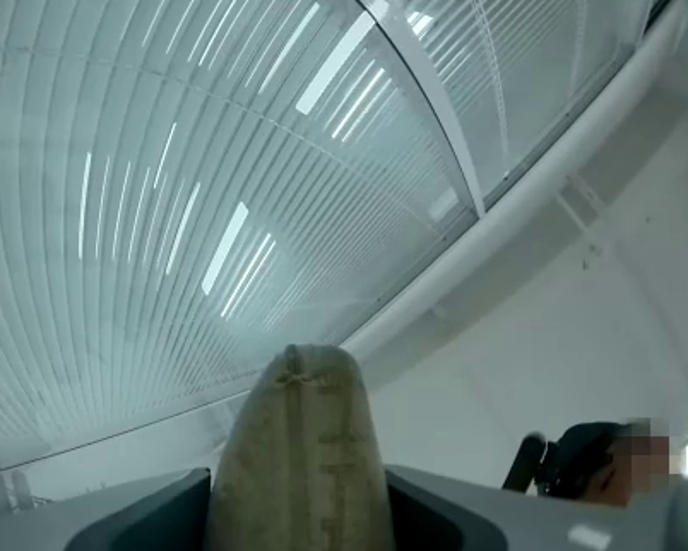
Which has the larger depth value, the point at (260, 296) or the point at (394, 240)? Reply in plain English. The point at (394, 240) is the more distant one.
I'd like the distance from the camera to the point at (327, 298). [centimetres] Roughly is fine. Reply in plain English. Depth: 78 cm.
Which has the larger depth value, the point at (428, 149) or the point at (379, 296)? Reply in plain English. The point at (379, 296) is the more distant one.
